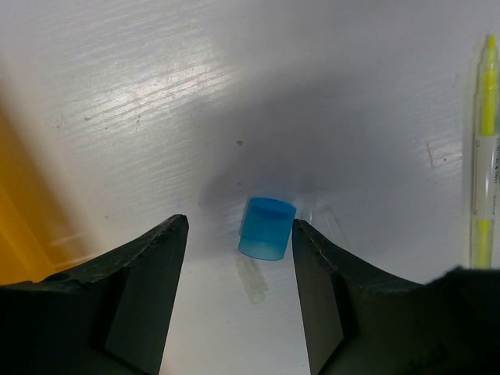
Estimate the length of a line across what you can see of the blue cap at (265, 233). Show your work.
Physical size ≈ 3.4 cm
Opposite edges: (259, 259), (274, 199)
Apparent size = sqrt((274 - 259)^2 + (259 - 199)^2) = 62 px
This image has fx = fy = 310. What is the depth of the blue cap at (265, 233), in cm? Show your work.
Depth = focal length * physical size / apparent size = 310 * 3.4 / 62 = 17.0 cm
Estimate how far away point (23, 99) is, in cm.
15.2
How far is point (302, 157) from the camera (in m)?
0.163
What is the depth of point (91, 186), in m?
0.169
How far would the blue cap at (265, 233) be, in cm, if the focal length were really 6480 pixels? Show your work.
Depth = focal length * physical size / apparent size = 6480 * 3.4 / 62 = 355.4 cm
